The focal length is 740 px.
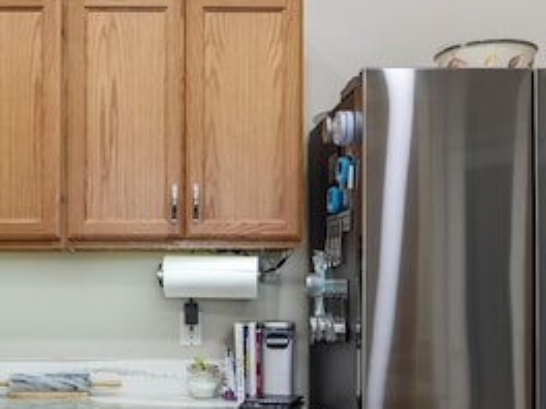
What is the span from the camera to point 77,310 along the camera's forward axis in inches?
105

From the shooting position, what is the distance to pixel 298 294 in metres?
2.81

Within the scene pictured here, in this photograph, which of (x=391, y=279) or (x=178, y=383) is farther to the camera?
(x=178, y=383)

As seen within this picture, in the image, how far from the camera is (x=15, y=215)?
236 cm

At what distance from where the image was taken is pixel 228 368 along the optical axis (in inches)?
105

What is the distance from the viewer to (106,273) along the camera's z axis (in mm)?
2711

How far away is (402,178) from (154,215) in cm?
80

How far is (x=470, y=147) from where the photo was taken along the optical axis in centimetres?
220

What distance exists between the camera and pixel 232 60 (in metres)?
2.52

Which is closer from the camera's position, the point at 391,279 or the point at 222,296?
the point at 391,279

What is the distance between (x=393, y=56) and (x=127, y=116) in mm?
1091

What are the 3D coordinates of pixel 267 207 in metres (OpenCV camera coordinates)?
(-0.02, 0.01, 2.49)

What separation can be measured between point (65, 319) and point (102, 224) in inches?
19.4

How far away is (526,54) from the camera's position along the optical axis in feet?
8.16

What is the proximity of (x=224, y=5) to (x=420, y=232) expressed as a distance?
1.00 meters

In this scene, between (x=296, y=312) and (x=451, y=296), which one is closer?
(x=451, y=296)

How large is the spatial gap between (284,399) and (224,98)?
1.03 metres

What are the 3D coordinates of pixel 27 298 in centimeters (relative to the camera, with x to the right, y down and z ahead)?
(-91, 35, 265)

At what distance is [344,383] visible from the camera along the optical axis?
7.48 ft

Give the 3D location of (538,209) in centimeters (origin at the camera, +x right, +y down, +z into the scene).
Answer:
(72, 2, 221)

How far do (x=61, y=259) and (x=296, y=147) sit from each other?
3.14 ft
